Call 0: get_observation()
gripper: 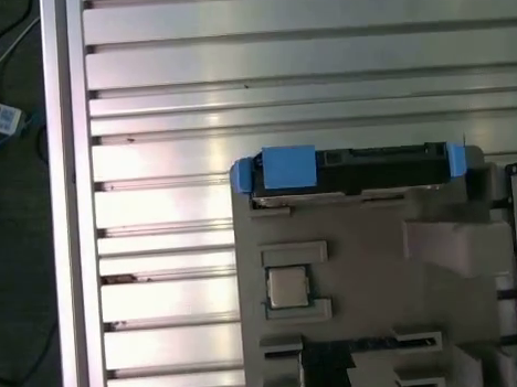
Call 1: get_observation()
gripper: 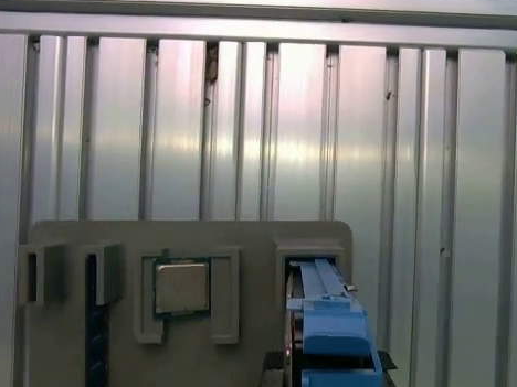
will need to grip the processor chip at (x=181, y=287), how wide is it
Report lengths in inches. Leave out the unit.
1.3
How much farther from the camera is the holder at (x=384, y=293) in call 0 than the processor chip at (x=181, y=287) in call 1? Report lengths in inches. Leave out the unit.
3.8
